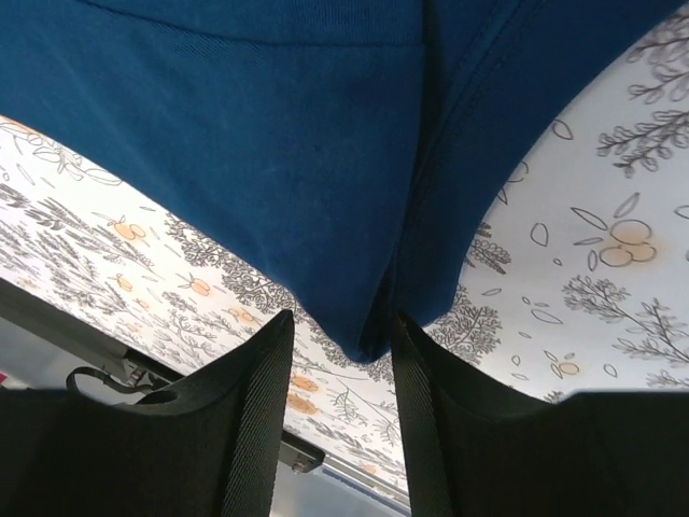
Of the spot at pixel (142, 187) and the spot at pixel (305, 464), which sits deeper in the scene?
Farther: the spot at pixel (305, 464)
Distance between the spot at pixel (42, 151) and the spot at pixel (619, 388) please
approx 10.4 in
Tell me how far into the scene the spot at pixel (60, 124) sits, measured from the camera.
It's 6.4 in away.
From this vantage point, how far off is the spot at pixel (619, 388)?
Its depth is about 6.4 in.
